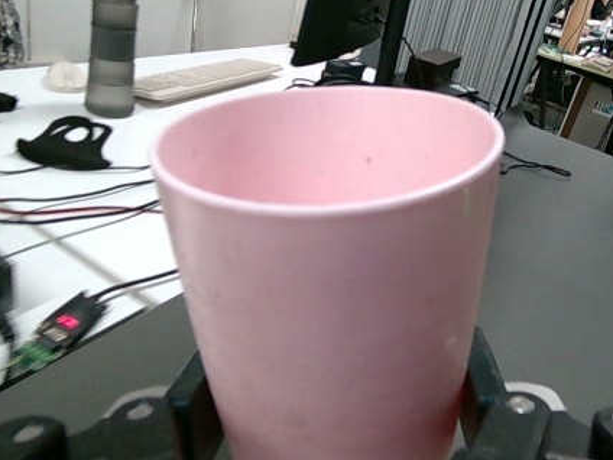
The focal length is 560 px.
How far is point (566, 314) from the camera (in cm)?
71.0
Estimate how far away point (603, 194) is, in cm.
115.2
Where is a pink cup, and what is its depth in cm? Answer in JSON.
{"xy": [328, 210], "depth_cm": 8.2}
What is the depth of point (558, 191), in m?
1.108
